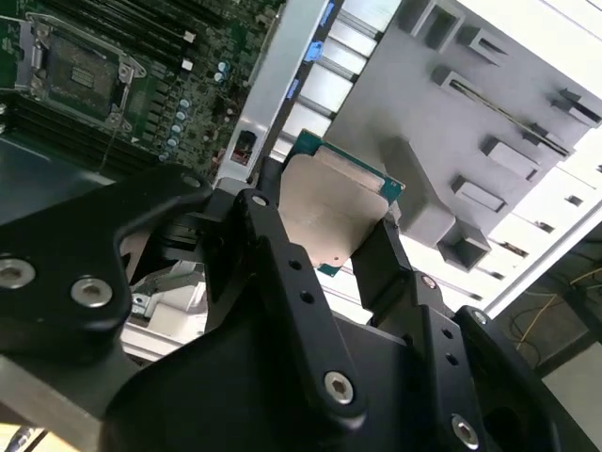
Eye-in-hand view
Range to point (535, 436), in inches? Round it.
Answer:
around 3 in
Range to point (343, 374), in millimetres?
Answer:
around 64 mm
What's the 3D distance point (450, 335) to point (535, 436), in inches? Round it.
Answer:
around 1 in
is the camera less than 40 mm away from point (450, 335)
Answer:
no
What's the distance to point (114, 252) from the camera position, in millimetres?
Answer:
around 70 mm
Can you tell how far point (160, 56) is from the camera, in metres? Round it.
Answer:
around 0.32 m
